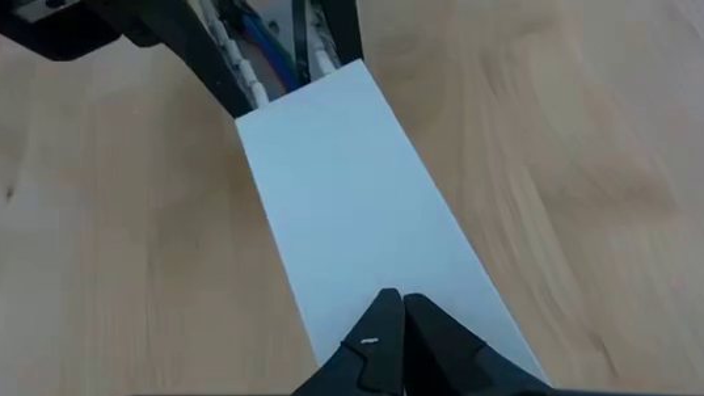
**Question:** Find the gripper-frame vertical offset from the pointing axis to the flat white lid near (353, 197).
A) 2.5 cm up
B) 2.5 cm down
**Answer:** A

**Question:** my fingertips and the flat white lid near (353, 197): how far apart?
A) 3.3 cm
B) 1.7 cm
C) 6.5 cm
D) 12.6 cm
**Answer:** A

